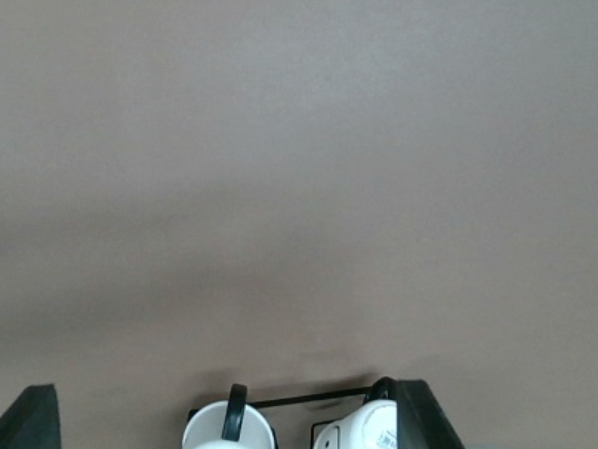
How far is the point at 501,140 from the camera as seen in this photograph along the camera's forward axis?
2.057ft

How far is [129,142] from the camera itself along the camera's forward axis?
60.4 cm

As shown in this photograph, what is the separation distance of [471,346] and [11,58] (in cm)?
59.7

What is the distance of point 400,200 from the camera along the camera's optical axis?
63.4 centimetres

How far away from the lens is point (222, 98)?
600mm

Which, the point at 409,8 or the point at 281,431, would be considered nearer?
the point at 409,8

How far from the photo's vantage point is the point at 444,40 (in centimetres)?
60.2

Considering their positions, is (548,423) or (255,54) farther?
(548,423)

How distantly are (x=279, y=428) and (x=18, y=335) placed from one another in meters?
0.315

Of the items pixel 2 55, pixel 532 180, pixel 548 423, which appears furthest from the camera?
pixel 548 423

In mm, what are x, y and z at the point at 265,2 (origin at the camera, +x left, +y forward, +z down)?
(35, 583, -232)

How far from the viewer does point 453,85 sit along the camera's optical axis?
0.612 meters

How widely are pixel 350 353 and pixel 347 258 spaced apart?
11.1 cm

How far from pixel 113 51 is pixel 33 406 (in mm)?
519

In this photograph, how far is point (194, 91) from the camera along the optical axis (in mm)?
597

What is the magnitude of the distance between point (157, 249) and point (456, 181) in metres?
0.336

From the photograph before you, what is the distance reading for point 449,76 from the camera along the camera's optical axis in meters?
0.610

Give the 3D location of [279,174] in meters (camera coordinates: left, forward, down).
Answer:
(0.022, 0.620, -0.055)

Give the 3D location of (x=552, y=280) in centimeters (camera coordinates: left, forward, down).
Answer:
(-28.4, 66.2, 6.2)

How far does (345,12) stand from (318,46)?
0.147ft

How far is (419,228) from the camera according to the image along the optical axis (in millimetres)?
641

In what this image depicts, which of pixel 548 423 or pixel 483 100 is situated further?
pixel 548 423

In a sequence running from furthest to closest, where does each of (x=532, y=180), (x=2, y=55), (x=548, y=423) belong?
(x=548, y=423)
(x=532, y=180)
(x=2, y=55)
